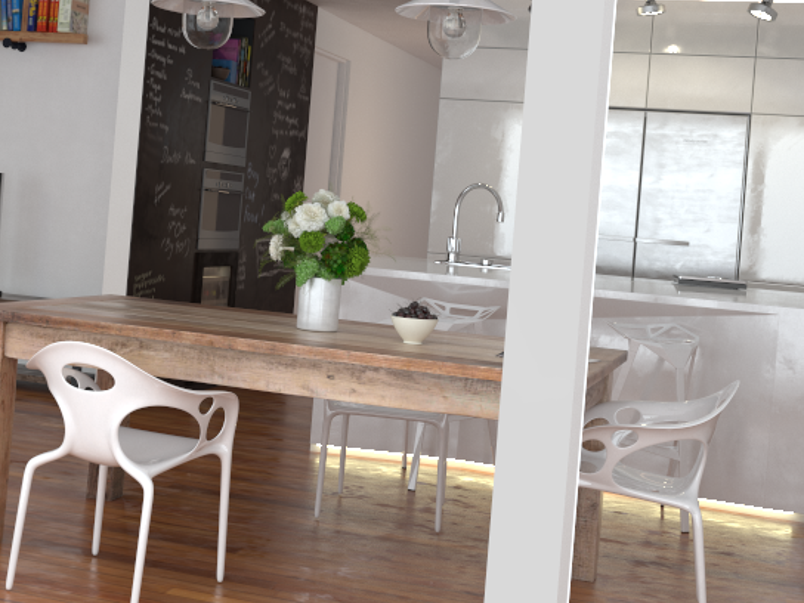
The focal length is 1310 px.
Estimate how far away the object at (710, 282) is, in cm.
604.3
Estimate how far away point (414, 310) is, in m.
3.908
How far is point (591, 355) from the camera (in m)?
3.796
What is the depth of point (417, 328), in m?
3.916
